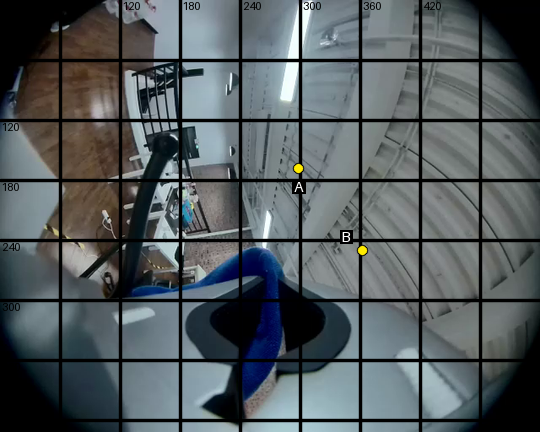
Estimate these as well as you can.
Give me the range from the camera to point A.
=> About 6.9 ft.
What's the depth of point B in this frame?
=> About 3.9 ft.
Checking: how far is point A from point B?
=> About 5.2 ft.
